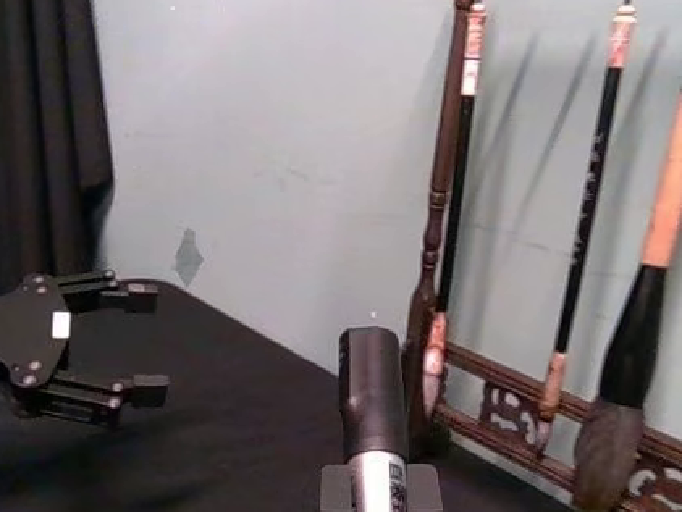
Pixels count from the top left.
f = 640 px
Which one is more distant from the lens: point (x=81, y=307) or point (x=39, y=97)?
point (x=39, y=97)

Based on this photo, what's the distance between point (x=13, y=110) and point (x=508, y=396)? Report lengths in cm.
81.5

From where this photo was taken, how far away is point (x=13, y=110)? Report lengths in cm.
90.6

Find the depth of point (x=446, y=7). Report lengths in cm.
48.0

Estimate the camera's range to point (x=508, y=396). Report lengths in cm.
40.1

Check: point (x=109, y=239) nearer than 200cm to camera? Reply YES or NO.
YES

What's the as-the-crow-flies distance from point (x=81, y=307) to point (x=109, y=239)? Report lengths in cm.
65.0

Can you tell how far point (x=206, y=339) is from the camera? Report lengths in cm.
67.6

